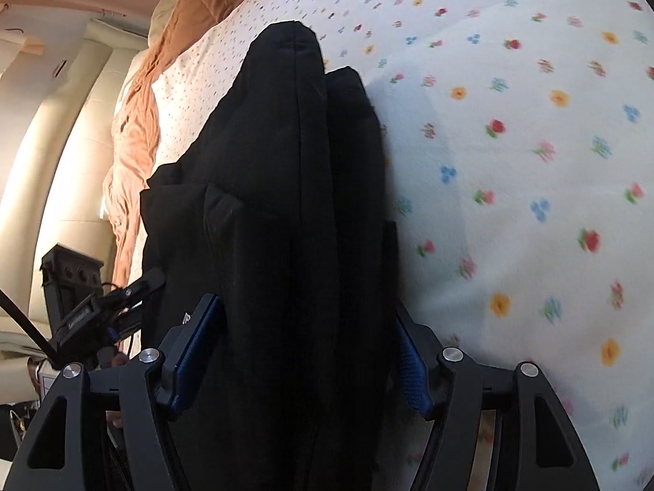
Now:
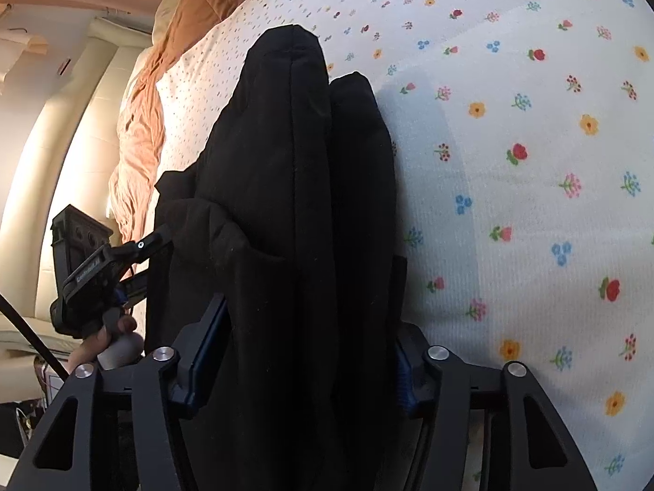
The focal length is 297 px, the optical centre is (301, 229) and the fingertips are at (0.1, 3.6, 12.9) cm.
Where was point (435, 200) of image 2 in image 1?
[422, 172]
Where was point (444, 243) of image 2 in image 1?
[431, 210]
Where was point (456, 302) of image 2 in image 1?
[446, 263]
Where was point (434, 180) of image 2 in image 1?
[421, 155]
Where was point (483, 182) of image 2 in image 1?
[465, 154]
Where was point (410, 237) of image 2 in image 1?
[400, 206]
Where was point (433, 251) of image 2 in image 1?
[421, 217]
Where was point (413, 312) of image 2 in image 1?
[406, 276]
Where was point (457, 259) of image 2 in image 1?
[444, 223]
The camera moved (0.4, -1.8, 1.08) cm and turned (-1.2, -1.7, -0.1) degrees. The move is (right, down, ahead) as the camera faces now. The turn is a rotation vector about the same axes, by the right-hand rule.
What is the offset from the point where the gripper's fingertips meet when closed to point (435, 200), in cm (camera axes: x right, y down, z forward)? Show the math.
In image 1: (422, 172)
Lens distortion: small
Without the rotation = (422, 172) rotated by (1.2, 1.7, 0.1) degrees = (433, 165)
Shift in y = 165 - 200 = -35 px
Pixels from centre = 165 - 229 = -64 px
Depth = (focal length · move down - pixels from centre · move ahead) / shift = (297 · (-1.8) - (-64) · 1.08) / (-35) = (-534.6 - (-69.12)) / (-35) = -465.48 / (-35) = 13.3 cm
Right of the camera ≈ 6.5 cm
Down from the camera ≈ -1.4 cm
From the fingertips = (right, down, depth) - fingertips = (6.5, -1.4, 13.3) - (0.1, 3.6, 12.9) = (6.4, -5.0, 0.4) cm
Would closing now pinch that exact spot? no
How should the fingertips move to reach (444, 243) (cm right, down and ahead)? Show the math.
In image 1: (431, 210)
Lens distortion: small
Without the rotation = (431, 210) rotated by (1.2, 1.7, 0.1) degrees = (442, 204)
Shift in y = 204 - 243 = -39 px
Pixels from centre = 204 - 229 = -25 px
Depth = (focal length · move down - pixels from centre · move ahead) / shift = (297 · (-1.8) - (-25) · 1.08) / (-39) = (-534.6 - (-27)) / (-39) = -507.6 / (-39) = 13.0 cm
Right of the camera ≈ 6.8 cm
Down from the camera ≈ 0.7 cm
From the fingertips = (right, down, depth) - fingertips = (6.8, 0.7, 13.0) - (0.1, 3.6, 12.9) = (6.7, -2.9, 0.1) cm
Would closing now pinch that exact spot? no
